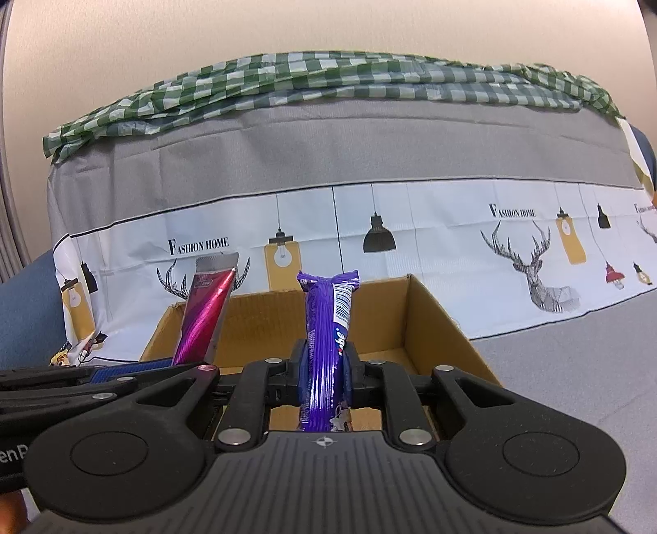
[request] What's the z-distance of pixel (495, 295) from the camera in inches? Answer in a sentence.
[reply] Along the camera's viewing axis, pixel (495, 295) is 19.3 inches out.
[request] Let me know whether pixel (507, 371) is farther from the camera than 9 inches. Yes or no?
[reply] yes
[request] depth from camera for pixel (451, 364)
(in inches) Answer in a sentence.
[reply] Pixel (451, 364) has a depth from the camera of 10.0 inches.
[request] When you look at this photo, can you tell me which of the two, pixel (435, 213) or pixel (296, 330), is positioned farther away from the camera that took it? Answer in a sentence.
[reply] Between pixel (435, 213) and pixel (296, 330), the greater distance from the camera belongs to pixel (435, 213).
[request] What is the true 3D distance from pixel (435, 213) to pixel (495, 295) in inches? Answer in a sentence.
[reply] The actual distance between pixel (435, 213) and pixel (495, 295) is close to 7.3 inches.
